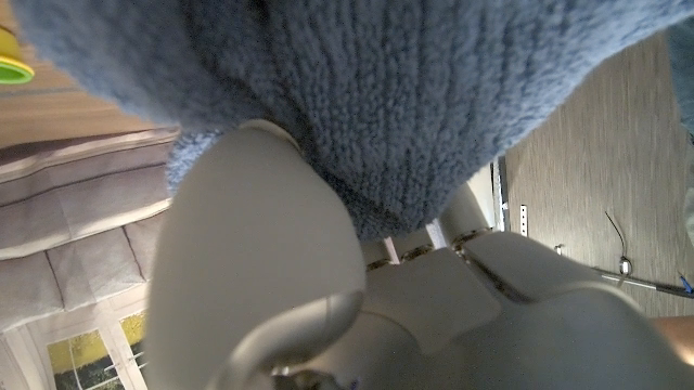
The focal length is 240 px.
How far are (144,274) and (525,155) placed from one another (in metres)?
2.15

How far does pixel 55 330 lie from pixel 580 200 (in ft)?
7.44

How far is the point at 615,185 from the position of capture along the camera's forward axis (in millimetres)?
1233

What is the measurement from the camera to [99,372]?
608mm

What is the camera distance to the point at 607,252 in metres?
1.31

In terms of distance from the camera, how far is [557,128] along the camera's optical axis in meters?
1.45

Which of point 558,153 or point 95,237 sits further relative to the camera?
point 558,153

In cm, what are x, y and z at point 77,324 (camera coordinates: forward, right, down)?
(60.2, -66.2, 28.0)

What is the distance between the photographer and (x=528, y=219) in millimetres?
1761

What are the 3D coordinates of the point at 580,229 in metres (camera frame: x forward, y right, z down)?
(1.423, 1.403, 0.145)

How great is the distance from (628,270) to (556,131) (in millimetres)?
766

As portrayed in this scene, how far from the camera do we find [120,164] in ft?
2.02

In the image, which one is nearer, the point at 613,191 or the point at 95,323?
the point at 95,323

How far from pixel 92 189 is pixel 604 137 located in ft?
6.85

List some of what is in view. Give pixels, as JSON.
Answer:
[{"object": "towel", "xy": [369, 98]}]

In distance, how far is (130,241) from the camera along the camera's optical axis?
62.5cm

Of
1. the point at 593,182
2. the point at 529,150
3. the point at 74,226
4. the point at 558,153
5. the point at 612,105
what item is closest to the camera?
the point at 74,226

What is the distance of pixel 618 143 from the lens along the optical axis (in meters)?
1.19
